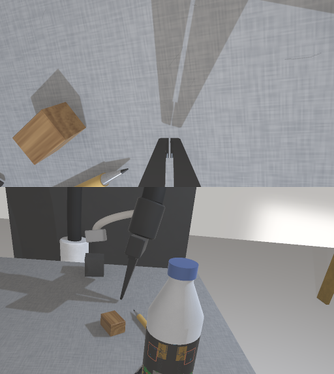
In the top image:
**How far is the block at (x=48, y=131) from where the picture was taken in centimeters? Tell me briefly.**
Maybe 12.3 centimetres.

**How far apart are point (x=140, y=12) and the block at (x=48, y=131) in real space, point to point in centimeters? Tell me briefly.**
Straight line: 10.8 centimetres.

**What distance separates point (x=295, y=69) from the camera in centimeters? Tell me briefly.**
Maybe 10.3 centimetres.

